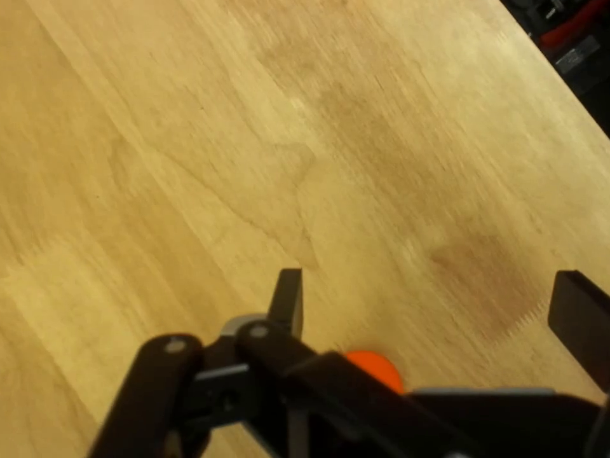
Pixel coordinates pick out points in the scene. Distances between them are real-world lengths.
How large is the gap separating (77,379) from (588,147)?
0.948 feet

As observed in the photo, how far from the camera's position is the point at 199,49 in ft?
0.801

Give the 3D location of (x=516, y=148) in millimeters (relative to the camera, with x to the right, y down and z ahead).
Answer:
(119, -45, 254)

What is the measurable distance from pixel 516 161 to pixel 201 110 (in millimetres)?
172

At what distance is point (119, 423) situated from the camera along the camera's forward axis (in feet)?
0.285

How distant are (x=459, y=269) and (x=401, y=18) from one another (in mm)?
146

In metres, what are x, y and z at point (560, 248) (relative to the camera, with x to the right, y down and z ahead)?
(0.139, 0.011, 0.244)

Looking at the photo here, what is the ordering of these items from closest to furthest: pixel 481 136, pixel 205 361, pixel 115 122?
pixel 205 361 < pixel 115 122 < pixel 481 136

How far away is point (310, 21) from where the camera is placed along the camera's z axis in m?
0.256

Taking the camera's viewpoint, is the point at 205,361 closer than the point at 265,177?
Yes

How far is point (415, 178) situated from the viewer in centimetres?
24.3

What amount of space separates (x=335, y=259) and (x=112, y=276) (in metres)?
0.102

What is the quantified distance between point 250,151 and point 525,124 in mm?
156

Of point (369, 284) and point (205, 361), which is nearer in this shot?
point (205, 361)

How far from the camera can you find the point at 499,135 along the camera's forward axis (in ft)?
0.836

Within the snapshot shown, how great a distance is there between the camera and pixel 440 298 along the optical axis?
9.04 inches

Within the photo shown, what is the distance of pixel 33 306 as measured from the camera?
20.9cm

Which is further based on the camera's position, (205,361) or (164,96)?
(164,96)

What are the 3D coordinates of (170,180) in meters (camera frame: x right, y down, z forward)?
(-0.064, -0.023, 0.228)

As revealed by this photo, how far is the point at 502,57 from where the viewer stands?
0.267 meters

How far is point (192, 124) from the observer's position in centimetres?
23.5

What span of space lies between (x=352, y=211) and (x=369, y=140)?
0.040 m

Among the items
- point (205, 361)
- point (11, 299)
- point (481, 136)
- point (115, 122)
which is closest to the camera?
point (205, 361)
